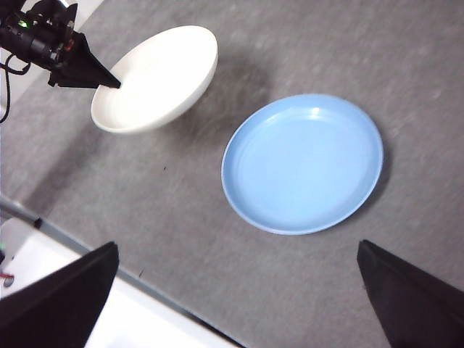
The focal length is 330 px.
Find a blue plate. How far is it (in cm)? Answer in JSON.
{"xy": [302, 163], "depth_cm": 42.3}
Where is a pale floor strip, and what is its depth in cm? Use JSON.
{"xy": [40, 257], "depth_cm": 49.8}
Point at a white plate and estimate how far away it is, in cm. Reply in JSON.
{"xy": [156, 77], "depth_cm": 47.9}
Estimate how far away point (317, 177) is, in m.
0.407
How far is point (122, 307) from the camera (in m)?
0.414
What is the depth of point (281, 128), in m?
0.457
